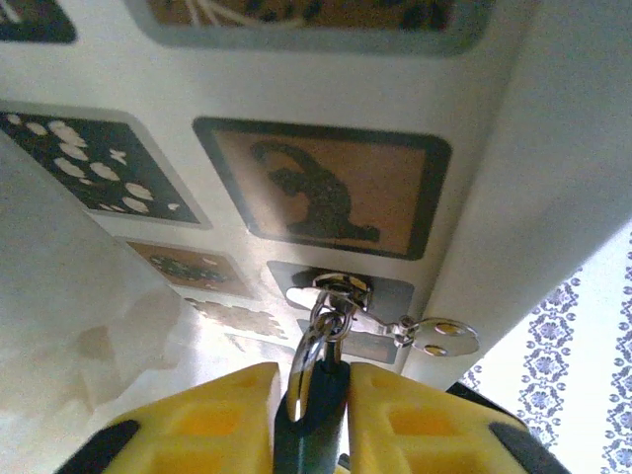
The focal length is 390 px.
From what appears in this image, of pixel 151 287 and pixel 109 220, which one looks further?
pixel 151 287

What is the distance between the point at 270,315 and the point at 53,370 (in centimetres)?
5.3

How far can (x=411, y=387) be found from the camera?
3.03 inches

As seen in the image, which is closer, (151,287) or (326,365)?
(326,365)

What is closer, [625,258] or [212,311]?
[212,311]

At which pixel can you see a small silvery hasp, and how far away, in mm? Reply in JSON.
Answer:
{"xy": [341, 288], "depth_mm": 80}

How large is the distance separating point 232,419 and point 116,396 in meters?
0.043

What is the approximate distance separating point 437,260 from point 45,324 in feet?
0.239

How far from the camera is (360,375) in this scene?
0.082 metres

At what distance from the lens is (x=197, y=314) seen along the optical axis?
0.432ft

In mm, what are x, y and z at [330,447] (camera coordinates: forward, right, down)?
(82, 4, 44)

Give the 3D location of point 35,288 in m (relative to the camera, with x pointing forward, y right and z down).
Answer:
(0.070, -0.050, 0.009)

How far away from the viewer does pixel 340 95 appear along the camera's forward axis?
40 millimetres

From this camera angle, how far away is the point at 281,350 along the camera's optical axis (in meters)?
0.146

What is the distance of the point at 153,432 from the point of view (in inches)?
2.42

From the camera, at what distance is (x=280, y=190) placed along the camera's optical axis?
0.057m

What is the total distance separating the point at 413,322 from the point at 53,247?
0.243 ft

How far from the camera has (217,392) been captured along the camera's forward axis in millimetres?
75

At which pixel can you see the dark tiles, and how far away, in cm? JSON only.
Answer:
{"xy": [331, 197], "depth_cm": 5.5}
